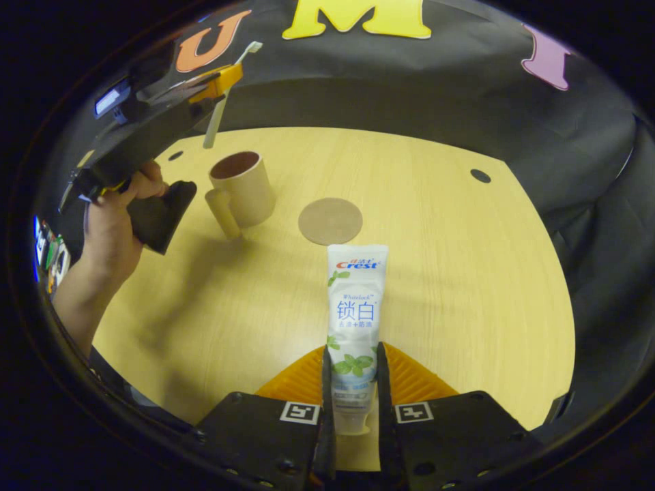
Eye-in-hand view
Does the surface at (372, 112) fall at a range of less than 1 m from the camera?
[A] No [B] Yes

[B]

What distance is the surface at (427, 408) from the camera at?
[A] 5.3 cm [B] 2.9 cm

[A]

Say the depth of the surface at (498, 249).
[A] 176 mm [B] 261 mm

[B]

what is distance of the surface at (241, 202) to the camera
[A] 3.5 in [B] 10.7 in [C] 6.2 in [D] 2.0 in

[B]

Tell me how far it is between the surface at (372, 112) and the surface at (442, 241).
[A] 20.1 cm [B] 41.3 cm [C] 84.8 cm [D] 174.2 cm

[B]

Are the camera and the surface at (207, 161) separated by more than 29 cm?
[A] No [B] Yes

[B]

